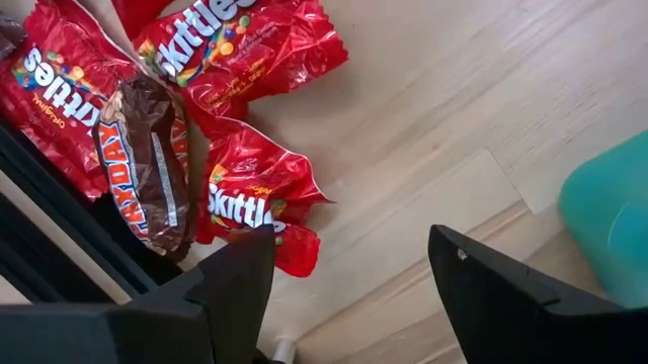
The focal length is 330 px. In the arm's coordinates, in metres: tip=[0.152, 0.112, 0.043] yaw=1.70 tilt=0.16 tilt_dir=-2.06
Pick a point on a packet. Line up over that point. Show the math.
Packet: at (261, 191)
Spot straight below the gripper: (361, 193)
Offset right in the image ≈ -0.044 m
Offset up in the image ≈ 0.007 m
Image right, in the arm's axes = (cos(yaw), sin(yaw)) = (cos(1.70), sin(1.70)) = (-0.129, 0.992)
Image up, in the arm's axes = (-sin(yaw), cos(yaw)) = (-0.992, -0.129)
Move = offset right · image right + offset up · image up = -0.044 · (-0.129, 0.992) + 0.007 · (-0.992, -0.129) = (-0.001, -0.045) m
Target = tip + move = (0.152, 0.112) + (-0.001, -0.045) = (0.151, 0.067) m
Length of the move = √((-0.001)² + (-0.045)²) = 0.045 m
Lined up already (within 0.02 m)? 0.045 ≥ 0.02, so no
